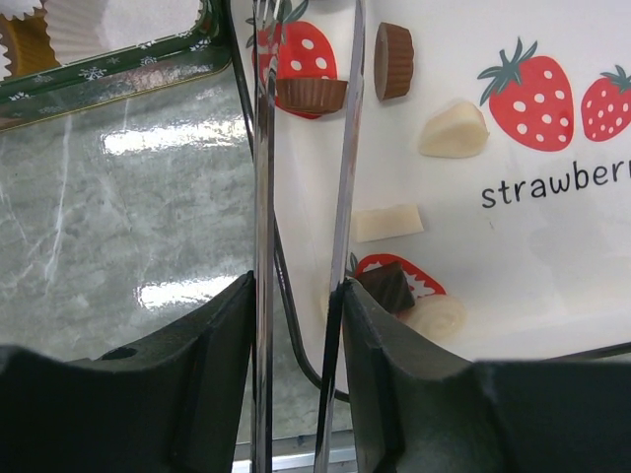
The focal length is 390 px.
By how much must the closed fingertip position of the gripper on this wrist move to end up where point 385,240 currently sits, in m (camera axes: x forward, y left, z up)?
(0.074, -0.047, 0.017)

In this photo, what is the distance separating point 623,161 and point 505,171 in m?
0.071

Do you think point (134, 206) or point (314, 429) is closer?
point (134, 206)

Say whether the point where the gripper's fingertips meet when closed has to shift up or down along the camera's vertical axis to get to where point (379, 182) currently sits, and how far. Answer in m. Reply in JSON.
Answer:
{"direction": "up", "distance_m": 0.049}

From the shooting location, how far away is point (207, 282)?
0.226 meters

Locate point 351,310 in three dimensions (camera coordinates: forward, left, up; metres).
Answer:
(0.110, -0.011, -0.020)

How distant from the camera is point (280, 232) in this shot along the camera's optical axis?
21.2 centimetres

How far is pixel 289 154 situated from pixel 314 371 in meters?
0.124

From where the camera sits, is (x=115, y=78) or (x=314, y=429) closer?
(x=115, y=78)

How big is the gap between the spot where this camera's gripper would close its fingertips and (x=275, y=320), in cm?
8.9

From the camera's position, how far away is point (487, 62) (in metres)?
0.212

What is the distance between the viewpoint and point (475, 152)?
21.3 centimetres

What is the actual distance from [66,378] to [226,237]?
186mm

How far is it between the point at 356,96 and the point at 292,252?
9.2 centimetres

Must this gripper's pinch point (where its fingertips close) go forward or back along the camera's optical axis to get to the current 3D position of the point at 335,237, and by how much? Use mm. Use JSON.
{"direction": "forward", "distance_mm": 69}

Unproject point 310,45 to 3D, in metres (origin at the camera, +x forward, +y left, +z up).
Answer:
(0.207, 0.002, 0.104)

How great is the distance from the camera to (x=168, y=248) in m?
0.222

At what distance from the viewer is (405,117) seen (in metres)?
0.214

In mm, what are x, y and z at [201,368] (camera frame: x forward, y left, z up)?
(74, 22, -25)

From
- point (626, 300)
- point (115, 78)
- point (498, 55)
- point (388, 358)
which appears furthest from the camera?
point (626, 300)

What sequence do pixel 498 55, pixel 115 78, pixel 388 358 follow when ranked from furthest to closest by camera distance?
pixel 498 55 → pixel 115 78 → pixel 388 358

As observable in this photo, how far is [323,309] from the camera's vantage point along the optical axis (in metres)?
0.227

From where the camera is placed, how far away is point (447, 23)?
0.208 metres

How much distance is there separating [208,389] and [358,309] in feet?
0.150

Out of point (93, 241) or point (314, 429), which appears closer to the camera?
point (93, 241)

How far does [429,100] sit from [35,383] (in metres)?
0.219

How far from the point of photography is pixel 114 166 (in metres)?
0.215
